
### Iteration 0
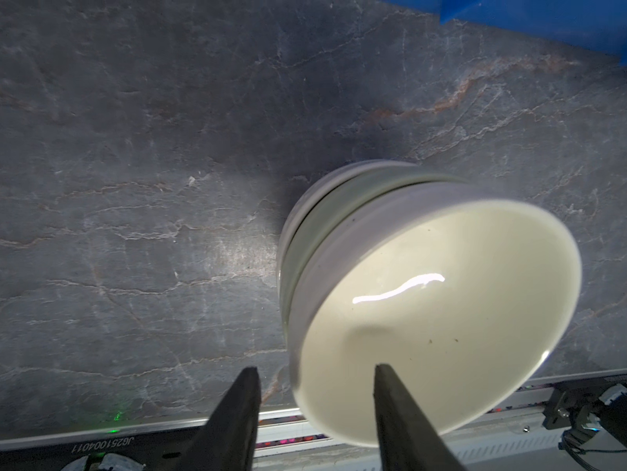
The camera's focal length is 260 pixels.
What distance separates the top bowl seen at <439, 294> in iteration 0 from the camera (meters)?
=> 0.149 m
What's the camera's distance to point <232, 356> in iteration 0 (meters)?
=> 0.223 m

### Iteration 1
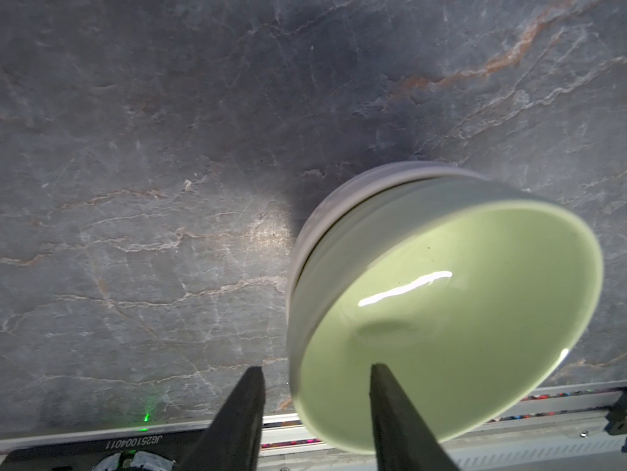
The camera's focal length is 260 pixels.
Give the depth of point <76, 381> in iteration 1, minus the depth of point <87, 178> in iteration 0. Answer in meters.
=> 0.041 m
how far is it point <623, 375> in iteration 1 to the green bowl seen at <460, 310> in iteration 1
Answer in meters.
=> 0.304 m
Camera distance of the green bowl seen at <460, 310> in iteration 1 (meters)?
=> 0.139 m
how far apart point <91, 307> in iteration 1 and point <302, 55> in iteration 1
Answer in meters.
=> 0.195 m
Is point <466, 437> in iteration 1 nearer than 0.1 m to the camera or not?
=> no
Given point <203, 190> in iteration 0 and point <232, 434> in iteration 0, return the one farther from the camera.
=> point <203, 190> in iteration 0
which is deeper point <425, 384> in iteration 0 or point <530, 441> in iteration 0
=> point <530, 441> in iteration 0
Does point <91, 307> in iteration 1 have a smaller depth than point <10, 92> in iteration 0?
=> no
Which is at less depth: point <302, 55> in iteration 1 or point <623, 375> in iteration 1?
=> point <302, 55> in iteration 1
